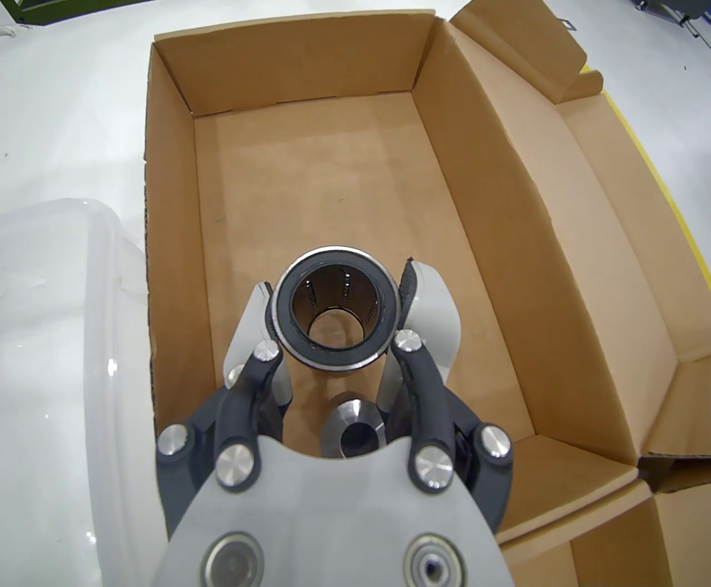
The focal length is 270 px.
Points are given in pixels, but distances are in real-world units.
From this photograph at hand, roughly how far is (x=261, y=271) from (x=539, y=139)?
22.4 cm

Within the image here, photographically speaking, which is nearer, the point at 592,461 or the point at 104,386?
the point at 104,386

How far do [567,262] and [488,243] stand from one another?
0.056 m

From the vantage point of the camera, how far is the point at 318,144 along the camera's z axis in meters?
0.220

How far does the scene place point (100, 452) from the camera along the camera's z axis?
7.6 cm

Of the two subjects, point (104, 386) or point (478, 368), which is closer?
point (104, 386)

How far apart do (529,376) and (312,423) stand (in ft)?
0.474

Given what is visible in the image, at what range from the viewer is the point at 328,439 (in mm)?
120

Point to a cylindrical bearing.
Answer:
(339, 312)

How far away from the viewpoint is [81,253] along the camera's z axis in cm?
18.9

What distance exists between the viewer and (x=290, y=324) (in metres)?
0.102

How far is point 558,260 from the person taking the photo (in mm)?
138

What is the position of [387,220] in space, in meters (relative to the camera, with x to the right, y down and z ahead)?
(0.032, -0.048, 0.205)

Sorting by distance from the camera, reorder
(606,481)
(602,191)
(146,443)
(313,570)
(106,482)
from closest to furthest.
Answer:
(313,570)
(106,482)
(606,481)
(146,443)
(602,191)

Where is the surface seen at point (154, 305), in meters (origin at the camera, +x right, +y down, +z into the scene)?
(-0.086, 0.011, 0.117)

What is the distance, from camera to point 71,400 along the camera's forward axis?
6.41 inches

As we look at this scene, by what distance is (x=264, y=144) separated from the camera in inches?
8.54

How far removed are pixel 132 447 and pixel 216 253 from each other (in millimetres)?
136
